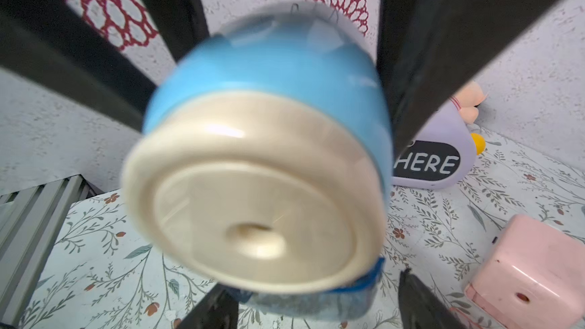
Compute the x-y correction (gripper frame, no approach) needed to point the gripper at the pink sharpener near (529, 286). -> Right by 0.145 m, down by 0.056 m
